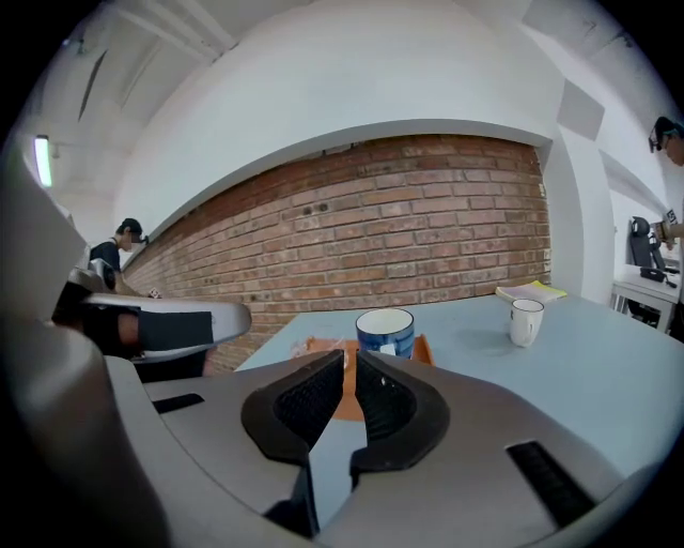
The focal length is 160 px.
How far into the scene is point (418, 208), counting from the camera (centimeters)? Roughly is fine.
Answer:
Approximately 56 centimeters
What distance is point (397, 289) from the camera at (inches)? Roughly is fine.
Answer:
Approximately 24 inches
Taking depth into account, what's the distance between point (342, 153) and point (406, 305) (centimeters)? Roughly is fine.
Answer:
Approximately 67 centimeters
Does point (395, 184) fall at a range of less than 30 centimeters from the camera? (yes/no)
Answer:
No
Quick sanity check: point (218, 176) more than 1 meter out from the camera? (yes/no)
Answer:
No
